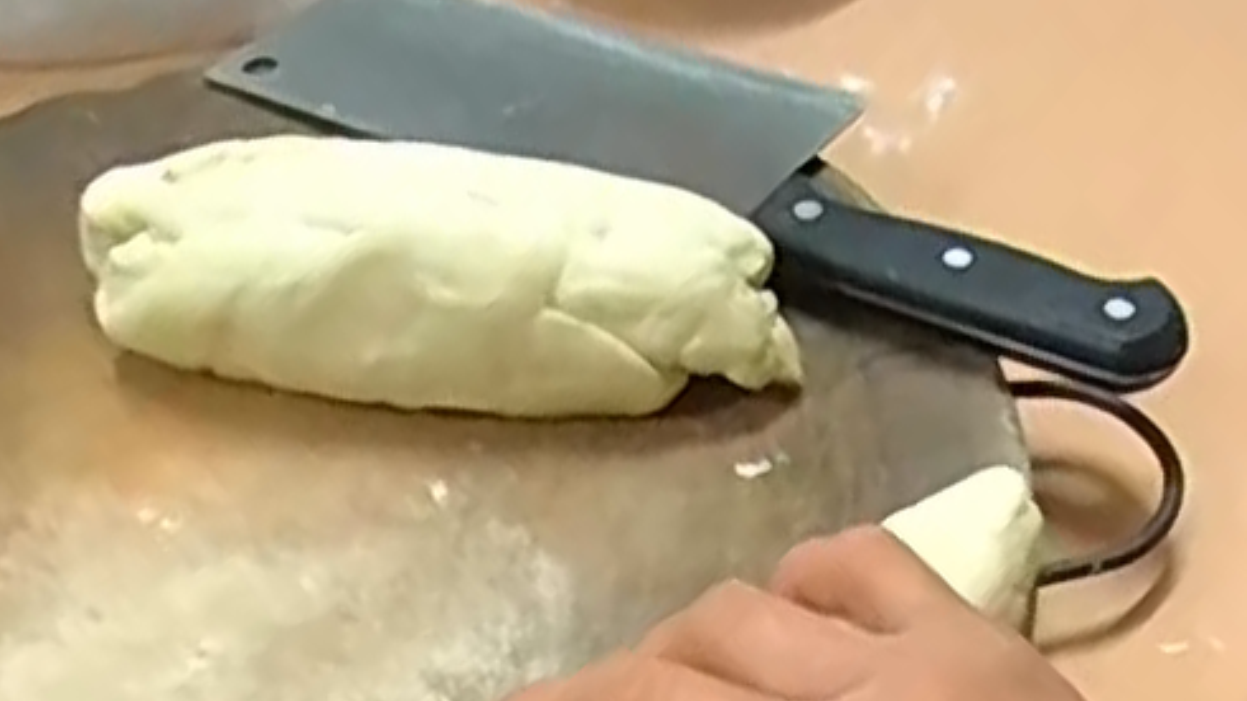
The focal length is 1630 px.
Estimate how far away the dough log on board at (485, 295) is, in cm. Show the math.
Edge pixels: (78, 246), (775, 304)
True span ≈ 16.2 cm
Span in the image = √((775 - 78)² + (304 - 246)²) = 699 px
Distance from the camera = focal length · true span / span in the image = 1630 · 16.2 / 699 = 37.8 cm
